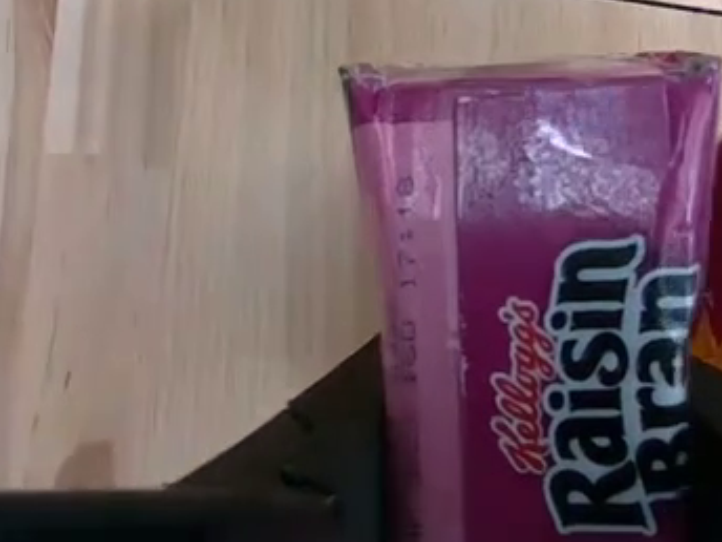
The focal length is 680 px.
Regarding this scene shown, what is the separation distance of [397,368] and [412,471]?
1.1cm

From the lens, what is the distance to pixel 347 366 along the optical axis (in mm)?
88

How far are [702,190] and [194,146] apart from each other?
15.3cm

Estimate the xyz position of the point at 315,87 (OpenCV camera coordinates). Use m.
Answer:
(-0.012, -0.052, 0.192)

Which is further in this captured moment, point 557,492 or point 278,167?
point 278,167

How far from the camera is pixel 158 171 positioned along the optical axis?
23.7 centimetres

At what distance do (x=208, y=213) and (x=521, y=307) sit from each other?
13.9 cm

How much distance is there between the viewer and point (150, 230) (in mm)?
237

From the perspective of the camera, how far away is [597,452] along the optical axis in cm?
6.8

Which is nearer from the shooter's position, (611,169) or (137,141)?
(611,169)

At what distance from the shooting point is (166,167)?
23.7 cm

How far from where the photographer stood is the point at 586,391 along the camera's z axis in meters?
0.068

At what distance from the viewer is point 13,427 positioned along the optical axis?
235mm

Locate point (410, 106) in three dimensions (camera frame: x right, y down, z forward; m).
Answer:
(0.005, -0.016, 0.067)

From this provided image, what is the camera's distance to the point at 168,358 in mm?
193

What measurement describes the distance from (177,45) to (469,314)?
20.1cm

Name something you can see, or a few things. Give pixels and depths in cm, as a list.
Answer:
- Raisin Bran box (550, 290): 6.7 cm
